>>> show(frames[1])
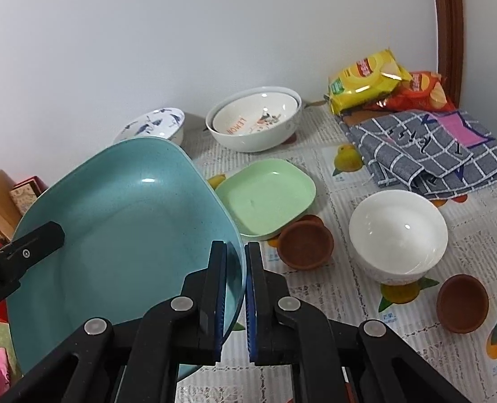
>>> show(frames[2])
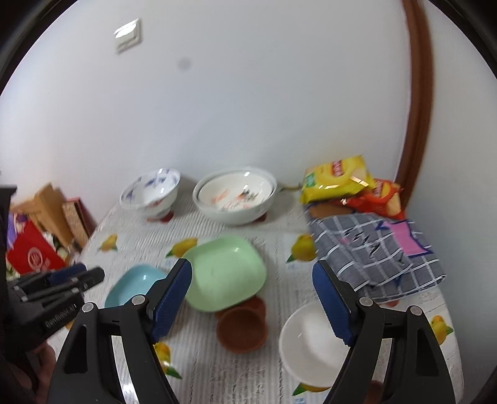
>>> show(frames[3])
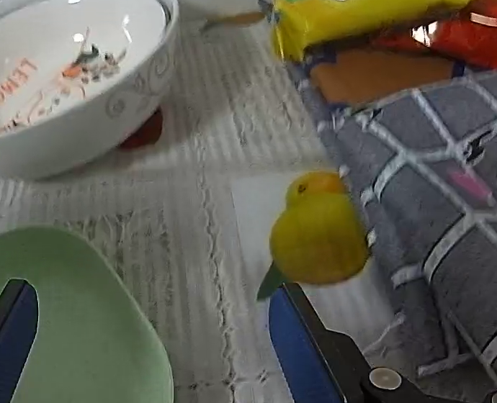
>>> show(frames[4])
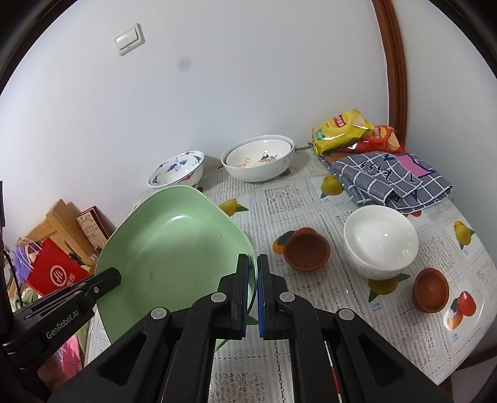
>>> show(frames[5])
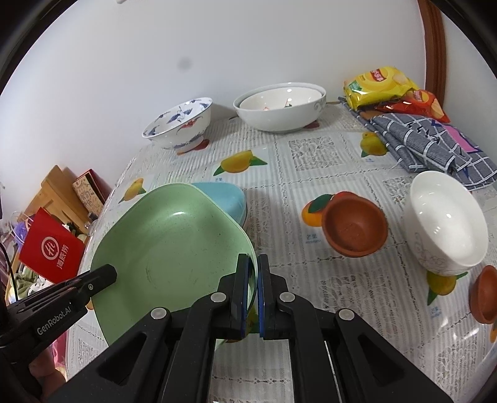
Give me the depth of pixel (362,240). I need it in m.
0.179

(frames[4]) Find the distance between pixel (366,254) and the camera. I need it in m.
0.266

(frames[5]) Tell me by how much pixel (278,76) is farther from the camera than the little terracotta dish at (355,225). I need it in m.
0.201

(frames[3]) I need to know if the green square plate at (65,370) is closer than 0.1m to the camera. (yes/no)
No

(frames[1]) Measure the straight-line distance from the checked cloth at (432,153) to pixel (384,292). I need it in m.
0.251

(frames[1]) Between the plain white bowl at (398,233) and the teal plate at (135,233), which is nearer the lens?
teal plate

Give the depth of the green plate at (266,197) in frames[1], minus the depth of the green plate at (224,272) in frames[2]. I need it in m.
0.107

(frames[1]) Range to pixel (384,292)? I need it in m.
0.294

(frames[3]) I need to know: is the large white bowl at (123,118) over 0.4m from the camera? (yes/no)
No

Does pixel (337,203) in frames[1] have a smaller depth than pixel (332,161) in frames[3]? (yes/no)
No

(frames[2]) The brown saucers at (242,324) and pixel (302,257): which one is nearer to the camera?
brown saucers at (242,324)

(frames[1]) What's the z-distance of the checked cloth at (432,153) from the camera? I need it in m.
0.382

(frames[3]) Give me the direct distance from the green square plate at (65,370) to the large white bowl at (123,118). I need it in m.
0.132

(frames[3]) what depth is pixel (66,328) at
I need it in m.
0.198

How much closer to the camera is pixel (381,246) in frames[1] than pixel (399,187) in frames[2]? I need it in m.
0.055

